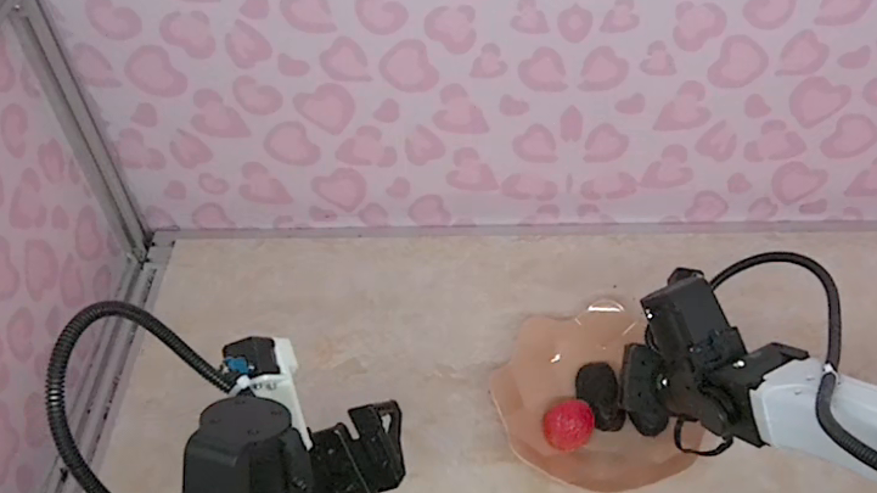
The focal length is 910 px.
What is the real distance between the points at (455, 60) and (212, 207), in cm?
41.4
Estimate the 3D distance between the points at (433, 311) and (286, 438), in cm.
58.9
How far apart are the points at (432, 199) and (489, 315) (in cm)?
20.1
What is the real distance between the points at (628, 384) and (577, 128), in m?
0.39
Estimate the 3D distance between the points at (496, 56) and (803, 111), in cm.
38.7
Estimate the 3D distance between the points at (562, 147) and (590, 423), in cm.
37.9
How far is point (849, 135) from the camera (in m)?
1.16
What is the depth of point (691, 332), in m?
0.78
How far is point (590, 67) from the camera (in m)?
1.08
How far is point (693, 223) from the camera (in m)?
1.26
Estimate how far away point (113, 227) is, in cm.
121.5
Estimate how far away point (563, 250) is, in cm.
121.3
